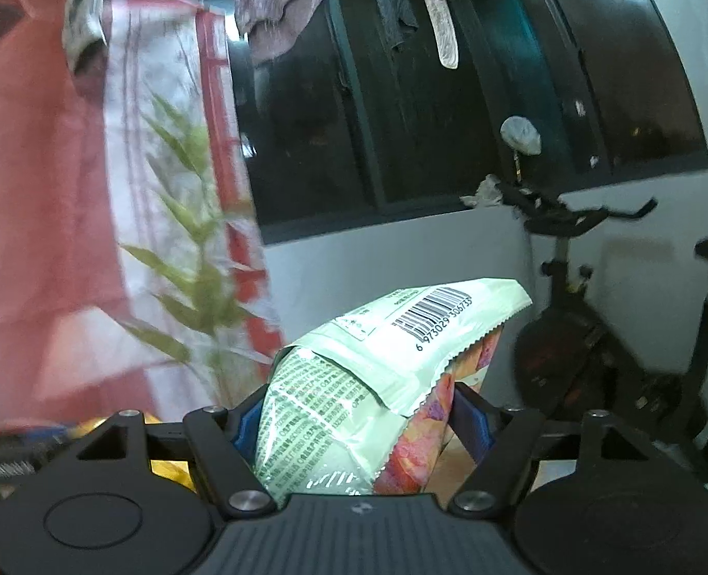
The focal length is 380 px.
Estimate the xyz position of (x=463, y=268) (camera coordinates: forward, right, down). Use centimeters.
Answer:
(148.2, 43.2, -7.6)

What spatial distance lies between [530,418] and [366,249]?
1259mm

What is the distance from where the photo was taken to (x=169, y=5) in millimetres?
682

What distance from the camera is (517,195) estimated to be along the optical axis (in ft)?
3.950

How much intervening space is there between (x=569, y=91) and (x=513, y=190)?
68.6 cm

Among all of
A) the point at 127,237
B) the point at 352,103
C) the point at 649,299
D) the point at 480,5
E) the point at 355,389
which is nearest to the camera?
the point at 355,389

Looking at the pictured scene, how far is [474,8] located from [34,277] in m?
2.218

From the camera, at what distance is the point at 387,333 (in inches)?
4.35

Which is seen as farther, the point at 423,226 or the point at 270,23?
the point at 423,226

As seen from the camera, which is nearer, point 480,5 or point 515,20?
point 515,20

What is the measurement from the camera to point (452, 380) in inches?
4.64

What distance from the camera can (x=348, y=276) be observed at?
4.257 feet

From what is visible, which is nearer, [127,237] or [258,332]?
[127,237]

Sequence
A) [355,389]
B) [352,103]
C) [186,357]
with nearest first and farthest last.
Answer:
[355,389] → [186,357] → [352,103]

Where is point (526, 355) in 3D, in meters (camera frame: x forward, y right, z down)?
(1.388, 0.676, 0.264)

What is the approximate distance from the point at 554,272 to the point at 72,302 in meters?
1.338

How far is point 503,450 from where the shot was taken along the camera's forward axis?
0.070 meters

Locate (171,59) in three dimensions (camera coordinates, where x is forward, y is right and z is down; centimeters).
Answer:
(69.9, -42.1, -52.5)

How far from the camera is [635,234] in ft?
3.583

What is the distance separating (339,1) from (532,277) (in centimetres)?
154.9

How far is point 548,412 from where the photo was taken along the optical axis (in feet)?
4.211

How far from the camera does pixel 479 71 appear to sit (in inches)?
64.95

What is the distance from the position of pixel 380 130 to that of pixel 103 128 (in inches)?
46.25
